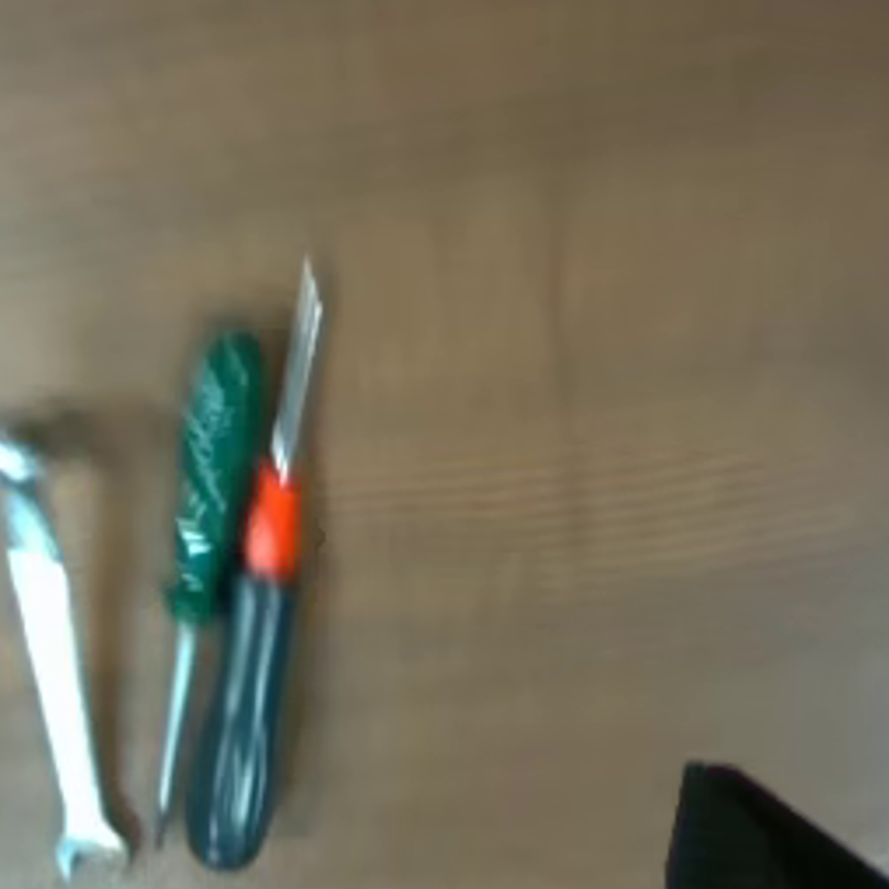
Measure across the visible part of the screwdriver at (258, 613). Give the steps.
Physical size ~ 15.6 cm
Edges: (222, 870), (308, 267)
Size in pixels = sqrt((308 - 222)**2 + (870 - 267)**2) = 609 px
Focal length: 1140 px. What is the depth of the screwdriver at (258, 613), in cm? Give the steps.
Depth = focal length * physical size / size in pixels = 1140 * 15.6 / 609 = 29.2 cm
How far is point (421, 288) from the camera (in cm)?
28.3
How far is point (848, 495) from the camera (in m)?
0.276
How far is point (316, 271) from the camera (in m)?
0.286
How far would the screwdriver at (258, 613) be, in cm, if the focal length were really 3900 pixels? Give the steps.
Depth = focal length * physical size / size in pixels = 3900 * 15.6 / 609 = 99.9 cm
